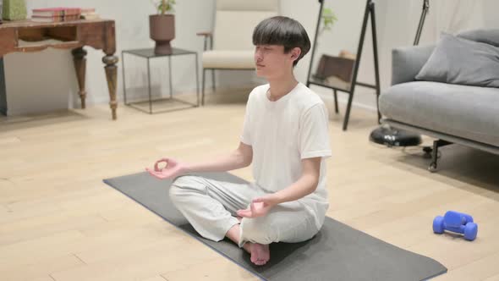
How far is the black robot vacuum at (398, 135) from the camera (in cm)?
376.6
